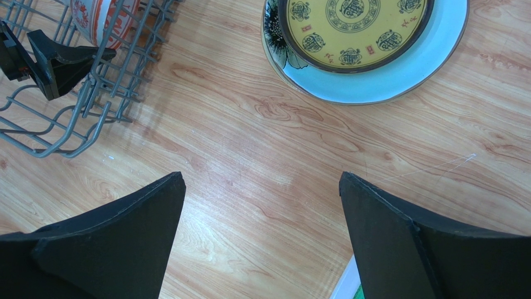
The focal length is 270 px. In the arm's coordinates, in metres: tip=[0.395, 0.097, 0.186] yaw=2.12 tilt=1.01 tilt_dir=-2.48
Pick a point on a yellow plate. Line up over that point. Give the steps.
Yellow plate: pixel (354, 28)
Spot straight below the gripper: (290, 179)
Gap right in the image: about 0.074 m
Gap up in the image: about 0.157 m
Image right, in the arm's axes = (cos(yaw), sin(yaw)) = (cos(2.12), sin(2.12)) = (-0.522, 0.853)
Image up, in the arm's axes = (-sin(yaw), cos(yaw)) = (-0.853, -0.522)
Move = gap right * image right + gap up * image up = 0.074 * (-0.522, 0.853) + 0.157 * (-0.853, -0.522) = (-0.173, -0.019) m
New position = tip + move = (0.395, 0.097) + (-0.173, -0.019) = (0.222, 0.078) m
Distance to move = sqrt((-0.173)^2 + (-0.019)^2) = 0.174 m
Lined up before the move (within 0.02 m)? 0.174 >= 0.02, so no
